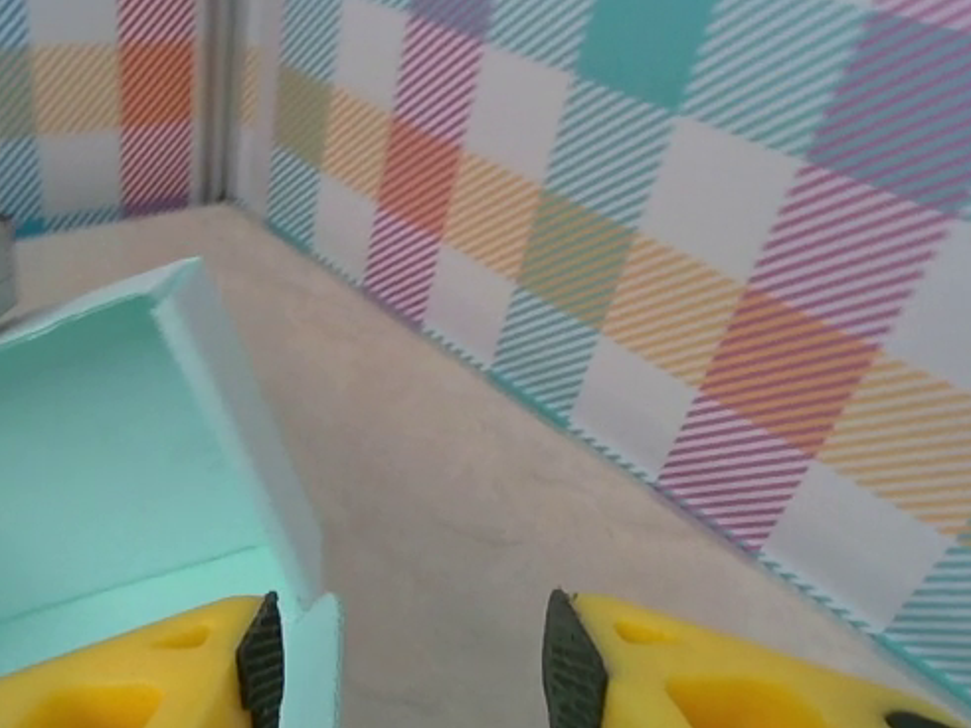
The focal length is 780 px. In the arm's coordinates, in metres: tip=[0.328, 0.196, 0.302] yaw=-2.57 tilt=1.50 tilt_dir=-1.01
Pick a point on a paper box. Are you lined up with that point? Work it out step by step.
Paper box: pixel (40, 493)
Where the gripper would land if lowered straight down: below the image
Error right in the image ≈ -0.104 m
Error up in the image ≈ 0.131 m
Image right, in the arm's axes = (cos(yaw), sin(yaw)) = (cos(-2.57), sin(-2.57)) = (-0.841, -0.541)
Image up, in the arm's axes = (-sin(yaw), cos(yaw)) = (0.541, -0.841)
Move = error right * image right + error up * image up = -0.104 * (-0.841, -0.541) + 0.131 * (0.541, -0.841) = (0.158, -0.054) m
Goal = tip + move = (0.328, 0.196) + (0.158, -0.054) = (0.486, 0.142) m
Length of the move = sqrt(0.158^2 + (-0.054)^2) = 0.167 m
Lined up (within 0.02 m)? 0.167 >= 0.02, so no
